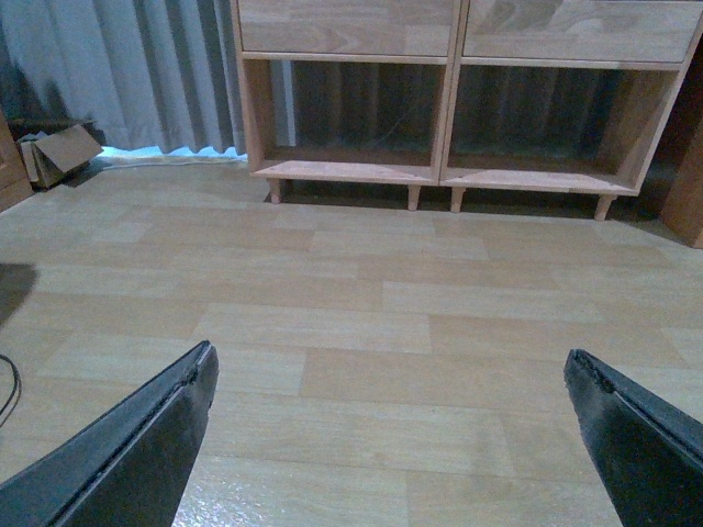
Question: Where along the depth axis is the wooden floor at (361, 275), counting from the camera? In centimeters, please. A rough figure will do.
Answer: 108 cm

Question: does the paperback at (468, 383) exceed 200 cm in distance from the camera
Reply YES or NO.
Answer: This photo doesn't show any paperback.

